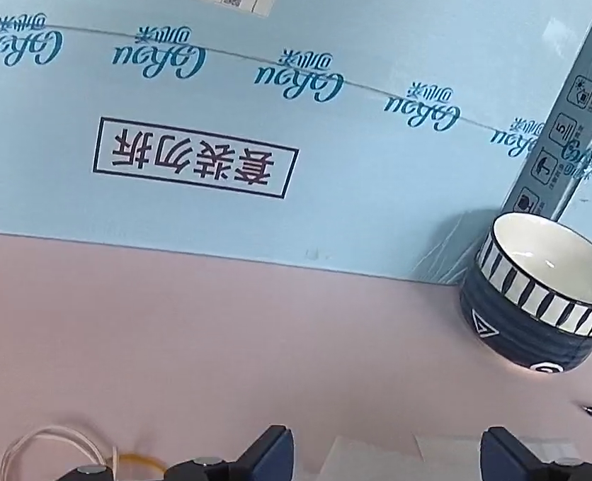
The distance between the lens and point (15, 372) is 0.229 metres.
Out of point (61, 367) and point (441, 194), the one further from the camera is point (441, 194).
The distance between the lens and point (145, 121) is 0.313 metres.
